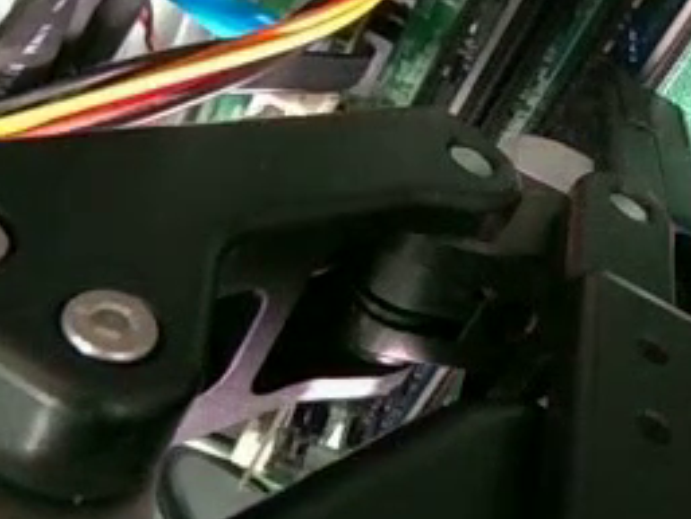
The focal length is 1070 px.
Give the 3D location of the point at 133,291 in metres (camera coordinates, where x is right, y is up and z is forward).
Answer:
(-0.015, -0.002, 0.081)

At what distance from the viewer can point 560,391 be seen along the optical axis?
0.085 metres

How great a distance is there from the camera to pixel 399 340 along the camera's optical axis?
0.365ft

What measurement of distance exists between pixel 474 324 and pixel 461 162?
1.7 centimetres

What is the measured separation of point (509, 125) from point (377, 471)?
0.398 ft

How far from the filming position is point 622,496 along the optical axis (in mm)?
73

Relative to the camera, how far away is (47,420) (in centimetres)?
7.2

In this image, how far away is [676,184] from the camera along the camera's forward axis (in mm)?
136

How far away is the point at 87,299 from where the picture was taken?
7.8cm

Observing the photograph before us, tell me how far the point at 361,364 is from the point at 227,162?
1.04 inches

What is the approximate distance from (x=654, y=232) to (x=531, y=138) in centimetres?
2.7

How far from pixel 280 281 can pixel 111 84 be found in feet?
0.183

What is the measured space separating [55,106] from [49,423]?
0.268ft

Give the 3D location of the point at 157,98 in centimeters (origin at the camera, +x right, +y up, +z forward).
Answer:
(-2.4, 2.1, 14.6)

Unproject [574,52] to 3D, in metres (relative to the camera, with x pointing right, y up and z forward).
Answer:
(0.039, 0.035, 0.177)

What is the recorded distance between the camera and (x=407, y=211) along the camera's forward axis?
106 millimetres

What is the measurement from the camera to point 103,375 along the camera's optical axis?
7.3cm

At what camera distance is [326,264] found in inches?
4.11
